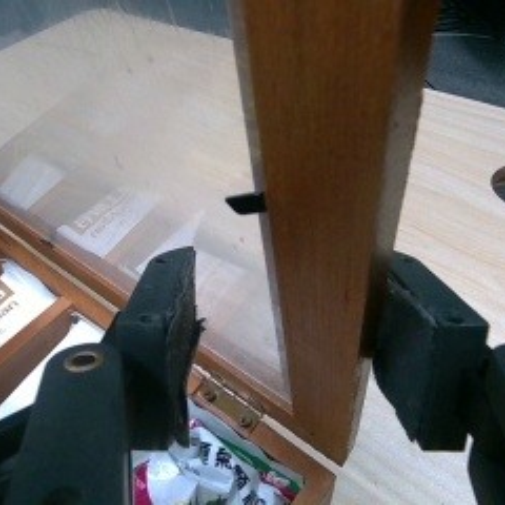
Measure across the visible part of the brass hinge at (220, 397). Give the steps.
Real span: about 2.5 cm
Edges: (200, 384), (258, 423)
Span in pixels = sqrt((258 - 200)^2 + (423 - 384)^2) = 70 px
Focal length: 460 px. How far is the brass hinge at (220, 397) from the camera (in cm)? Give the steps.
Depth = focal length * real span / span in pixels = 460 * 2.5 / 70 = 16.4 cm
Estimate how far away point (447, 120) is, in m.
0.35
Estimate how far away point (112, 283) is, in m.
0.20
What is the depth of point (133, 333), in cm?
7.1
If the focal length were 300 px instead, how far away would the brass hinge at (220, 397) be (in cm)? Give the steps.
Depth = focal length * real span / span in pixels = 300 * 2.5 / 70 = 10.7 cm
